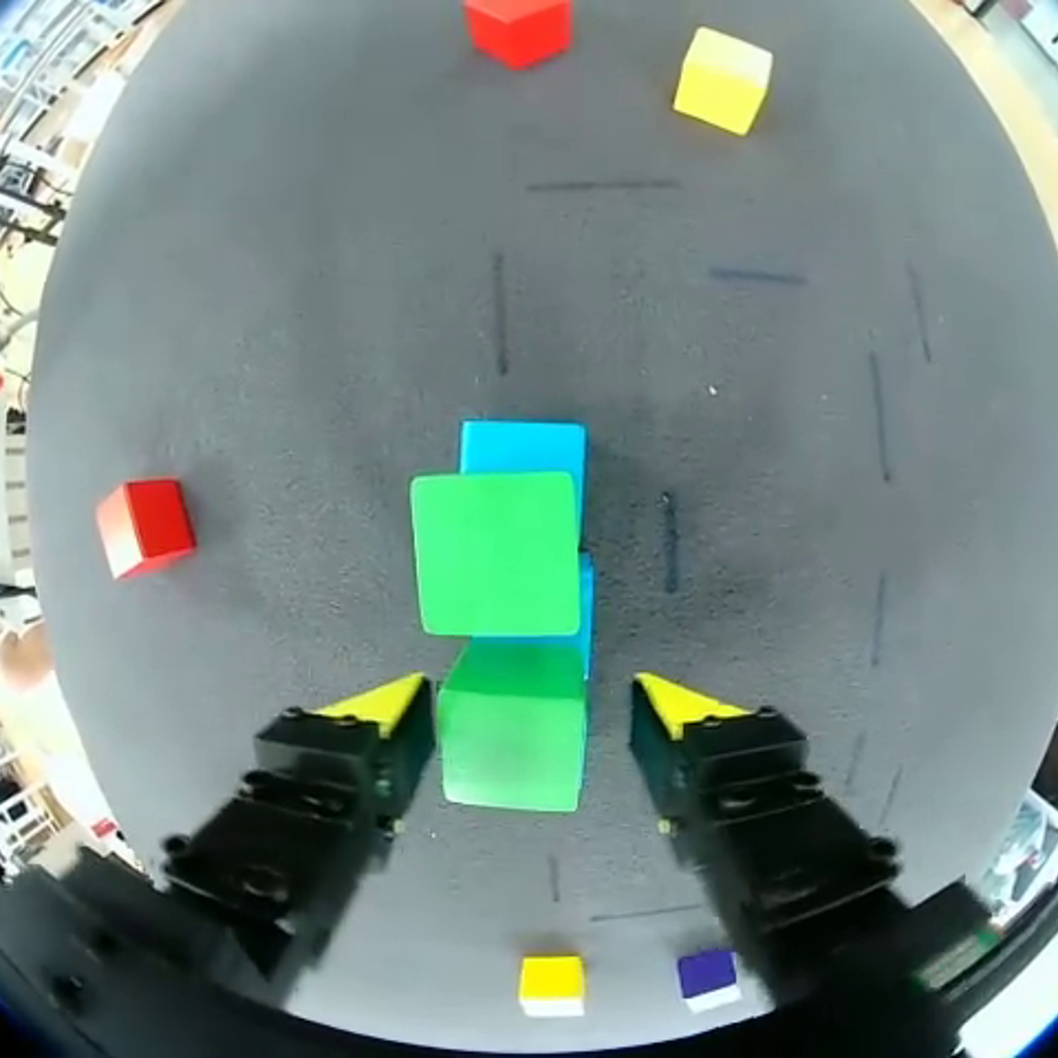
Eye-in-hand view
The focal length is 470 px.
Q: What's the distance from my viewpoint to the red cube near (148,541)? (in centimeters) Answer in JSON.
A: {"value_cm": 12.3}
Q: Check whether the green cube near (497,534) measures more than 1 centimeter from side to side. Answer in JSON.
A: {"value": true}
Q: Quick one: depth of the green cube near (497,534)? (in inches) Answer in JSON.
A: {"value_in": 3.2}
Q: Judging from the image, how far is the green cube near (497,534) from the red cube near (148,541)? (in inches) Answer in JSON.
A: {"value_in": 5.6}
